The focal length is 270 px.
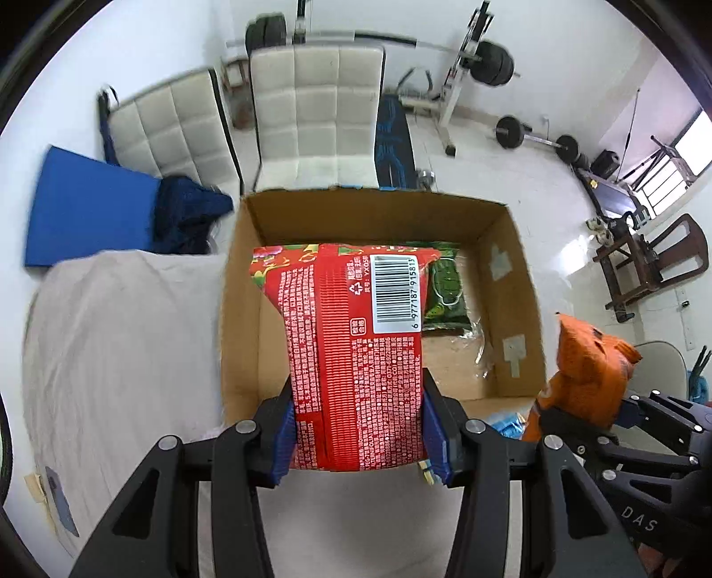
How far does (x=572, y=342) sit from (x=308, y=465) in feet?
0.44

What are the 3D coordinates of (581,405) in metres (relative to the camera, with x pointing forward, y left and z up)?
(0.100, -0.115, -0.053)

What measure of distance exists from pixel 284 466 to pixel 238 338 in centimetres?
20.7

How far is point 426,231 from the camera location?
36.0cm

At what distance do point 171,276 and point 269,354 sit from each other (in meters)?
0.20

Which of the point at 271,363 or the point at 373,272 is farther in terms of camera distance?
the point at 271,363

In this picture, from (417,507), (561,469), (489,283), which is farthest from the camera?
(489,283)

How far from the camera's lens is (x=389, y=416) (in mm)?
94

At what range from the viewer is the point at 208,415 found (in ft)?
0.94

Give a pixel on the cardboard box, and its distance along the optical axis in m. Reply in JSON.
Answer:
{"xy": [511, 284], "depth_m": 0.309}

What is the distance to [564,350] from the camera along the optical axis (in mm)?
110

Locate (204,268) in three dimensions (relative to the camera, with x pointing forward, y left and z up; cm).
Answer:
(34.7, 22.4, 4.9)

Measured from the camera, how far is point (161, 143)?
1.789ft

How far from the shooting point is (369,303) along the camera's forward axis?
0.10 m

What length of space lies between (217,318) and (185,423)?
0.15 m

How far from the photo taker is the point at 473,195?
4.515 ft

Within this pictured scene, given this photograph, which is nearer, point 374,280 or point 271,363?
point 374,280

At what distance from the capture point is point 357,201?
295 mm
